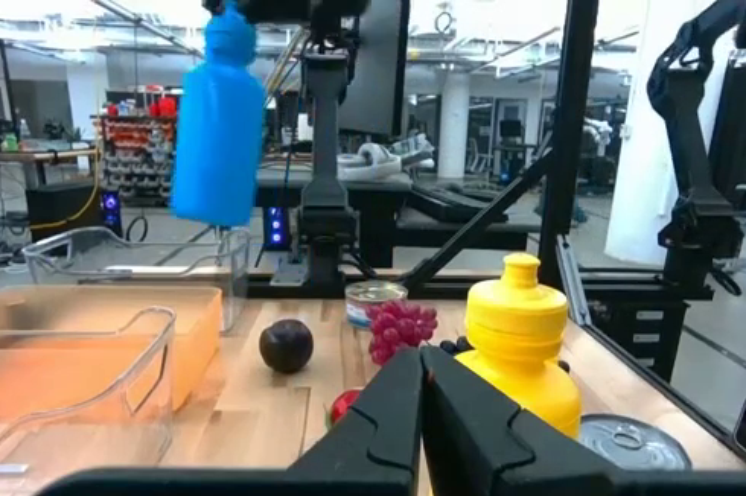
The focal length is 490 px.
Operator: To tow the bottle @ (221, 111) toward the nearer side edge of the picture, do you pull it right?
Robot: no
Operator: If the image is read out row by row starting from the top, is the bottle @ (221, 111) reached before the dark fruit @ (285, 337)?
Robot: yes
Operator: If you spun the picture half a turn, which of the dark fruit @ (285, 337) or the bottle @ (221, 111) would sit lower in the frame?
Robot: the bottle
Operator: Suppose the dark fruit @ (285, 337) is slid to the left in the camera's view while the gripper stays still. Relative to the gripper, is the dark fruit @ (285, 337) moving toward it or away from it?
Robot: away from it
Operator: To centre the bottle @ (221, 111) in the photo, should the camera be panned left or right?
Robot: left
